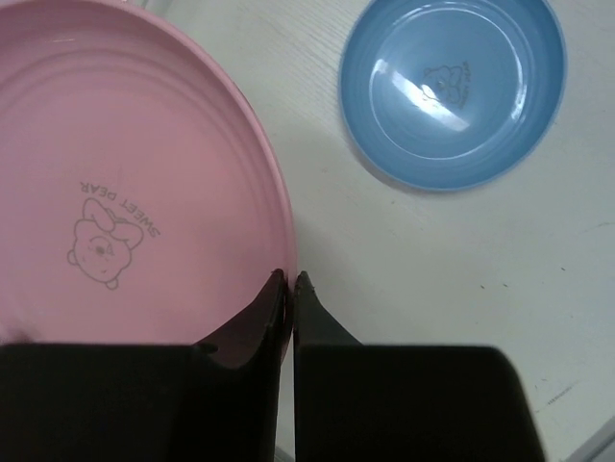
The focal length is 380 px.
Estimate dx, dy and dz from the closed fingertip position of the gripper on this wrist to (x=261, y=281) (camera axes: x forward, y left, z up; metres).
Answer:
(0.012, 0.013, -0.002)

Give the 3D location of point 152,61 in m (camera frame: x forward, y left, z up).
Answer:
(0.147, 0.061, 0.069)

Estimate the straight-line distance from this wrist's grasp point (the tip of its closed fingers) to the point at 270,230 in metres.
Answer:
0.022

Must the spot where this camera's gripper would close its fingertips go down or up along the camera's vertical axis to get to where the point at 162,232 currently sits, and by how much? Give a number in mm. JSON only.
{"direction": "up", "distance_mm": 19}

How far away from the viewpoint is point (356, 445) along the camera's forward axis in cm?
2.9

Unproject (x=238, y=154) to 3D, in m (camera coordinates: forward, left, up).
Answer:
(0.151, 0.028, 0.033)

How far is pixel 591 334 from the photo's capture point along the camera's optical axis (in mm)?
382

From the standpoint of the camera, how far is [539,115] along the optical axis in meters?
0.345

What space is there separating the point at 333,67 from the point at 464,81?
0.127m

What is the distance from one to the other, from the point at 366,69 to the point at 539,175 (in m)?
0.198

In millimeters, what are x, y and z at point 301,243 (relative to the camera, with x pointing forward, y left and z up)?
(412, 7, -7)

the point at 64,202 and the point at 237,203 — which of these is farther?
the point at 64,202

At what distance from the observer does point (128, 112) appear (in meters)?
0.161

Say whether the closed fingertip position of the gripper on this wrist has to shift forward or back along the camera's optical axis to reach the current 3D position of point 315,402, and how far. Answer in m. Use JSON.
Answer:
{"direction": "back", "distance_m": 0.119}

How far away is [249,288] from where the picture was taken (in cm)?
16.4

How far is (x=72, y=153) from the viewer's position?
0.568 ft

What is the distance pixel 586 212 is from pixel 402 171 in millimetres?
184

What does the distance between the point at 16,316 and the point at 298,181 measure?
271 millimetres

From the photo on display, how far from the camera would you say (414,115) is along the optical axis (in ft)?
1.211

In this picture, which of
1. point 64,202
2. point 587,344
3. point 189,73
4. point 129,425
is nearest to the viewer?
point 129,425

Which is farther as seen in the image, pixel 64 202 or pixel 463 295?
pixel 463 295

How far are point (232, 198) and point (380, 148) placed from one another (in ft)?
0.821

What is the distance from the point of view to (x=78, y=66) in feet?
0.513

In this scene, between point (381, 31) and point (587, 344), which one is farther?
point (587, 344)

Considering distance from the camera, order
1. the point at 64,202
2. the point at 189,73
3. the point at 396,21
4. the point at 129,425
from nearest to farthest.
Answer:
1. the point at 129,425
2. the point at 189,73
3. the point at 64,202
4. the point at 396,21

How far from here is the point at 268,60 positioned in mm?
386

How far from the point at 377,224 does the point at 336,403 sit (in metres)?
0.374
